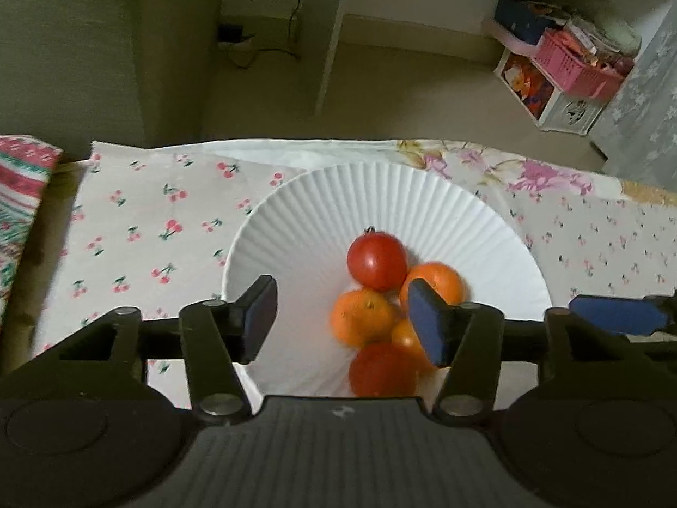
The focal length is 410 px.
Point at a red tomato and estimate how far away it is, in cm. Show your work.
Location: (377, 256)
Opposite edges: (348, 249), (406, 271)
Apparent size = √((406 - 348)² + (271 - 249)²) = 62 px
Physical size ≈ 3.9 cm
Distance = focal length × physical size / apparent size = 410 × 3.9 / 62 = 25.8 cm
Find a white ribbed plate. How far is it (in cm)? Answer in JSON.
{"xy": [298, 237], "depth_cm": 25.8}
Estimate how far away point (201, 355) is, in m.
0.077
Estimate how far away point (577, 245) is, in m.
0.355
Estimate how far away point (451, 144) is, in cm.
41.7
